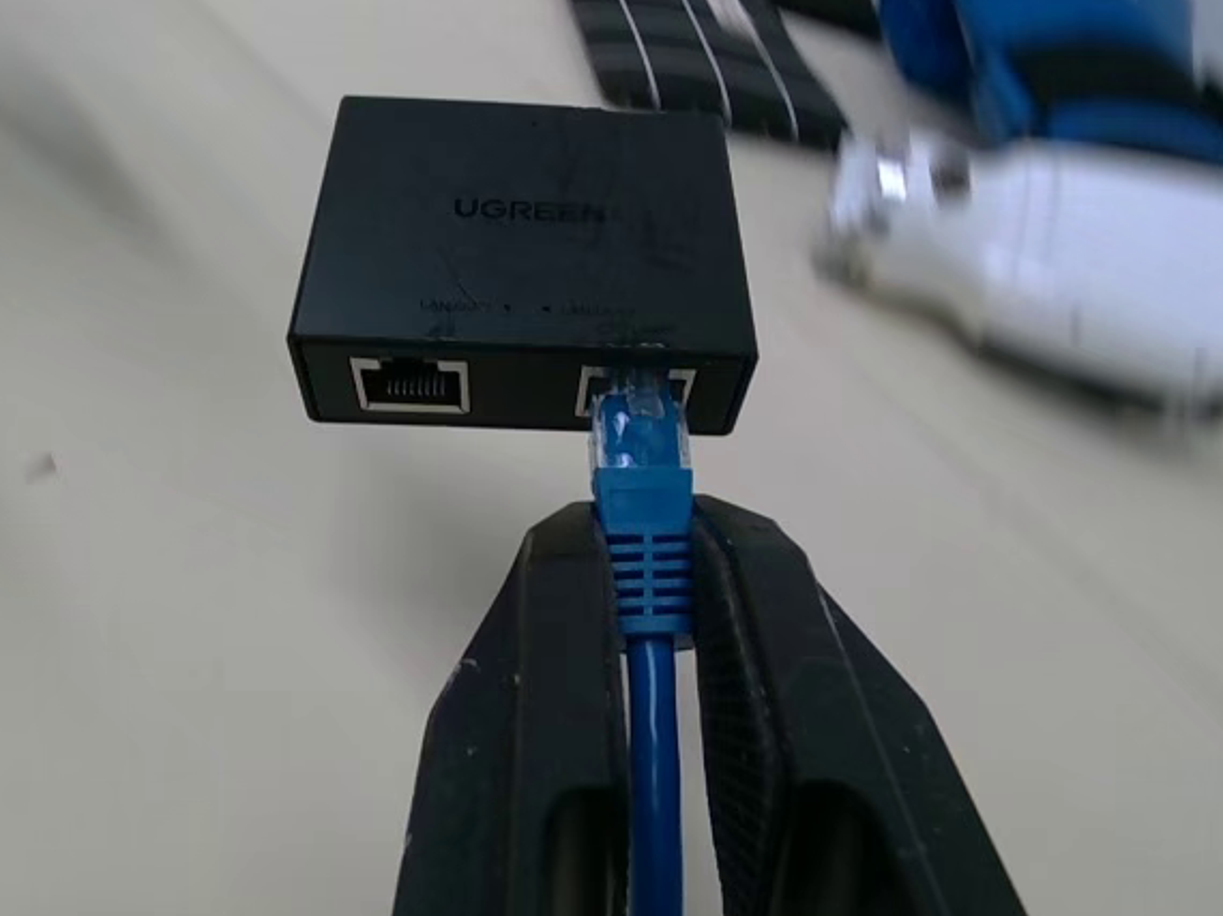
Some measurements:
the small black box at [507, 256], width
Answer in a sentence.
I'd say 2.2 inches.
